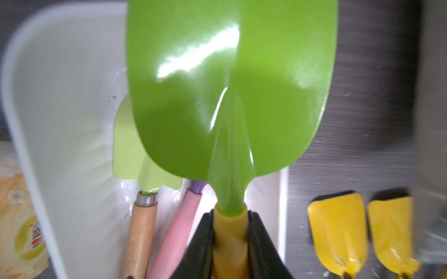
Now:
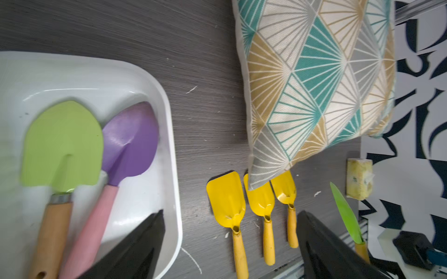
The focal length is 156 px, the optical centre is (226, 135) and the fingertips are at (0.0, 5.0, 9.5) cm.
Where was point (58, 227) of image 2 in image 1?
[143, 231]
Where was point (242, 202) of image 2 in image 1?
[364, 241]
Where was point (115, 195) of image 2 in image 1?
[197, 205]
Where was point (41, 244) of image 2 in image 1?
[129, 246]
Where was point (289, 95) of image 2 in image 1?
out of view
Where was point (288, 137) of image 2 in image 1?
out of view
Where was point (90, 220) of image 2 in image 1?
[172, 231]
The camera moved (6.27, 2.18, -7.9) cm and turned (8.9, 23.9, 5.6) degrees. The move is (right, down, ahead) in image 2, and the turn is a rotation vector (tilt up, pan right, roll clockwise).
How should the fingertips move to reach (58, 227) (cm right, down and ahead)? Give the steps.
Same point in image 1: (143, 231)
Lens distortion: small
With the camera's turn undone = (143, 231) rotated by (-8.9, -23.9, -5.6) degrees = (19, 344)
Parallax in y = 344 - 227 = 117 px
Pixels from centre = 344 - 135 = 209 px
Depth = (focal length * move down - pixels from centre * move ahead) / parallax = (156 * 2.18 - 209 * (-7.9)) / 117 = (340.08 - (-1651.1)) / 117 = 1991.18 / 117 = 17.0 cm
Right of the camera ≈ -18.4 cm
Down from the camera ≈ 9.4 cm
From the fingertips = (right, down, depth) - fingertips = (-18.4, 9.4, 17.0) - (0.0, 5.0, 9.5) = (-18.4, 4.4, 7.5) cm
Would the fingertips close on that exact spot? no
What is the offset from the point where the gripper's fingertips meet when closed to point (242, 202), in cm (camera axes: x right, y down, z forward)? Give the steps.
Same point in image 1: (364, 241)
Lens distortion: small
With the camera's turn undone = (364, 241) rotated by (-8.9, -23.9, -5.6) degrees = (292, 239)
Parallax in x = 292 - 242 = 50 px
Pixels from centre = 292 - 226 = 66 px
Depth = (focal length * move right - pixels from centre * move ahead) / parallax = (156 * 6.27 - 66 * (-7.9)) / 50 = (978.12 - (-521.4)) / 50 = 1499.52 / 50 = 30.0 cm
Right of the camera ≈ 3.1 cm
Down from the camera ≈ 12.1 cm
From the fingertips = (right, down, depth) - fingertips = (3.1, 12.1, 30.0) - (0.0, 5.0, 9.5) = (3.1, 7.1, 20.5) cm
Would the fingertips close on that exact spot? no
